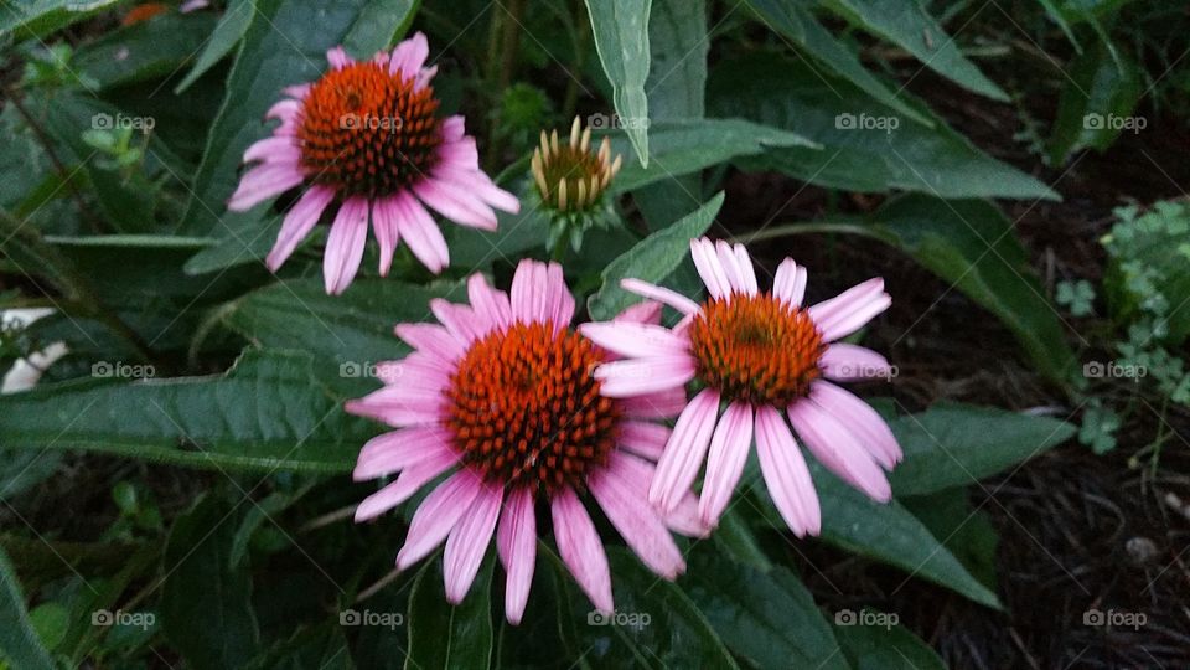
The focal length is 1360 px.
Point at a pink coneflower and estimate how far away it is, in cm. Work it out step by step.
Location: (518, 439)
Opposite edges: (412, 325), (669, 578)
Size in pixels = sqrt((669 - 412)^2 + (578 - 325)^2) = 361 px
Actual size: about 7.0 cm
Distance = focal length * actual size / size in pixels = 1360 * 7.0 / 361 = 26.4 cm
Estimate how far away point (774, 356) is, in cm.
26.1
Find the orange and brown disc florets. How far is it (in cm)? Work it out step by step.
Location: (532, 408)
Opposite edges: (476, 341), (588, 474)
Size in pixels = sqrt((588 - 476)^2 + (474 - 341)^2) = 174 px
Actual size: about 3.4 cm
Distance = focal length * actual size / size in pixels = 1360 * 3.4 / 174 = 26.6 cm
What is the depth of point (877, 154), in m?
0.392
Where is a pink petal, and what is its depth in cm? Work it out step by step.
Location: (517, 551)
Opposite edges: (515, 624), (520, 489)
Size in pixels = sqrt((520 - 515)^2 + (624 - 489)^2) = 135 px
Actual size: about 2.6 cm
Distance = focal length * actual size / size in pixels = 1360 * 2.6 / 135 = 26.2 cm
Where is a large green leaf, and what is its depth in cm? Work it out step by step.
Location: (855, 135)
Opposite edges: (709, 83), (1054, 197)
Size in pixels = sqrt((1054 - 709)^2 + (197 - 83)^2) = 363 px
Actual size: about 10.5 cm
Distance = focal length * actual size / size in pixels = 1360 * 10.5 / 363 = 39.3 cm
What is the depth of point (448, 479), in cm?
26.7
